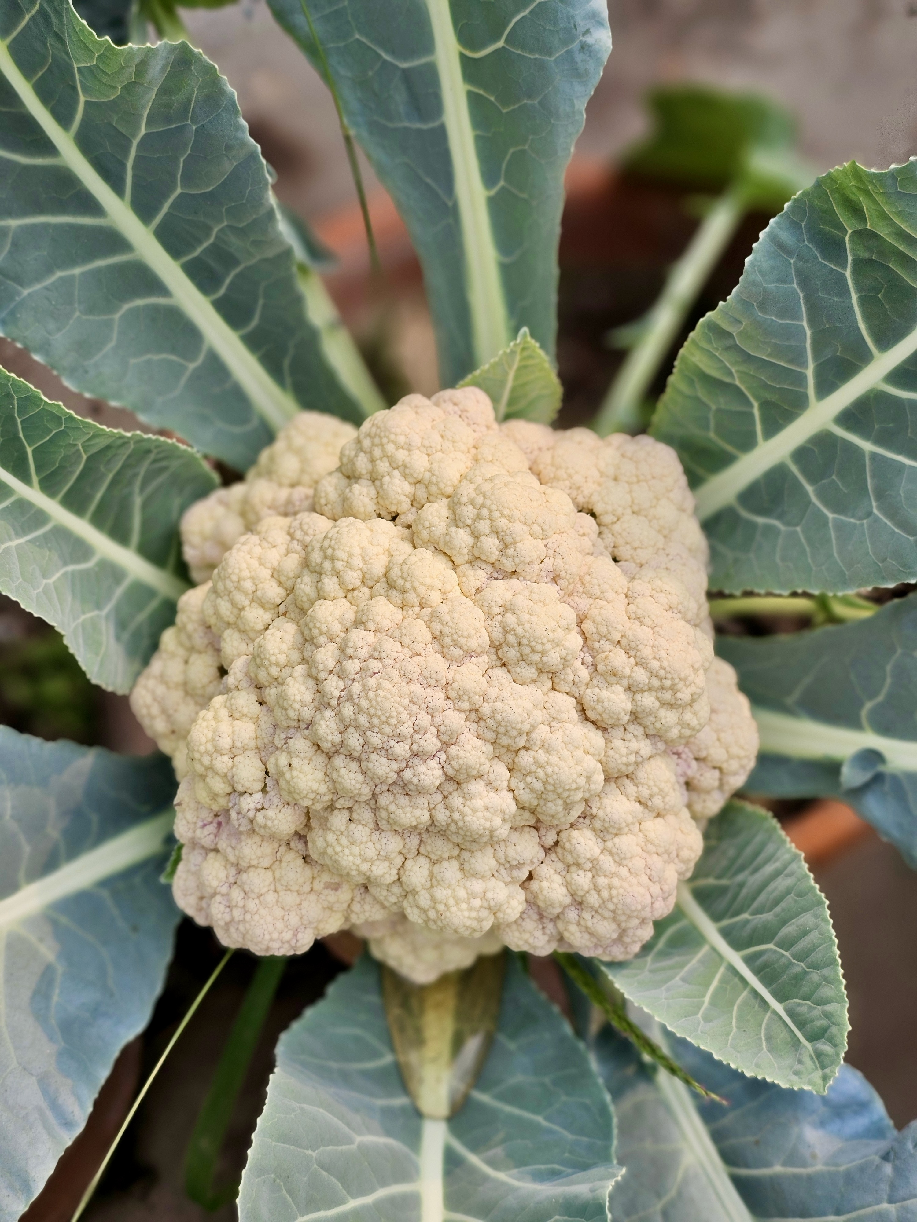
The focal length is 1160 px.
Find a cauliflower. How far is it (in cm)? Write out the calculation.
Pixel: (445, 692)
Edges: (176, 799), (705, 594)
Apparent span = √((705 - 176)² + (799 - 594)²) = 567 px
Real span ≈ 14.8 cm
Distance = focal length × real span / apparent span = 1160 × 14.8 / 567 = 30.3 cm
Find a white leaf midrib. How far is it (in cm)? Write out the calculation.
Pixel: (734, 960)
Edges: (678, 889), (817, 1063)
Apparent span = √((817 - 678)² + (1063 - 889)²) = 223 px
Real span ≈ 5.9 cm
Distance = focal length × real span / apparent span = 1160 × 5.9 / 223 = 30.7 cm
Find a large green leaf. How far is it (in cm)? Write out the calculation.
Pixel: (747, 958)
Edges: (716, 819), (779, 1083)
Apparent span = √((779 - 716)² + (1083 - 819)²) = 271 px
Real span ≈ 6.8 cm
Distance = focal length × real span / apparent span = 1160 × 6.8 / 271 = 29.1 cm
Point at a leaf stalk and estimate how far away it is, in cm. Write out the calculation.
Pixel: (669, 313)
Edges: (603, 435), (738, 186)
Apparent span = √((738 - 603)² + (435 - 186)²) = 283 px
Real span ≈ 11.4 cm
Distance = focal length × real span / apparent span = 1160 × 11.4 / 283 = 46.7 cm
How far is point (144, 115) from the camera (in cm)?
29.6
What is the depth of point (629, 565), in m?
0.312
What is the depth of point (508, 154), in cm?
32.3
